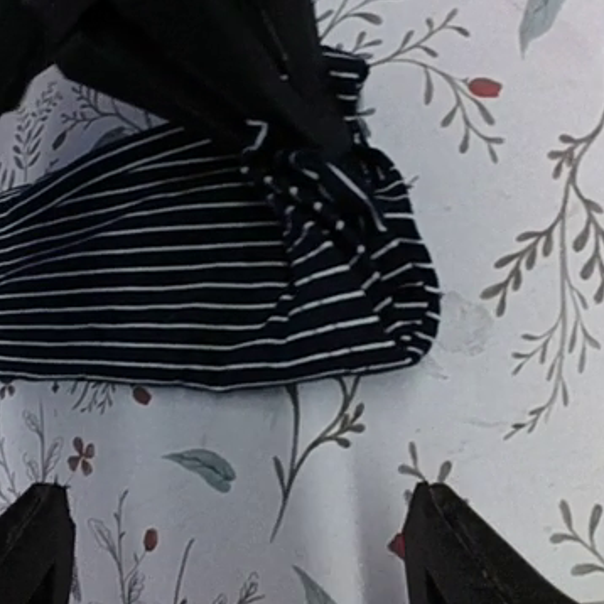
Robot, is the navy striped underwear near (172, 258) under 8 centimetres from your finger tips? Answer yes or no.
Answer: no
